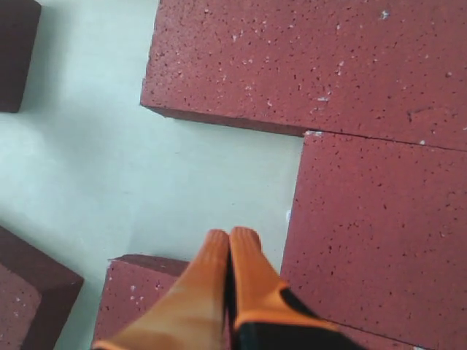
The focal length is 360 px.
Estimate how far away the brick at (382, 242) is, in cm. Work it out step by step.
Actual span ~ 11.8 cm
Endpoints: (370, 332), (396, 142)
Apparent span = sqrt((396 - 370)**2 + (332 - 142)**2) = 192 px
Distance = focal length * actual span / apparent span = 360 * 11.8 / 192 = 22.1 cm
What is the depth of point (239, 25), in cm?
26.2
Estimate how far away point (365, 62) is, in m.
0.237
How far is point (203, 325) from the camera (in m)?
0.065
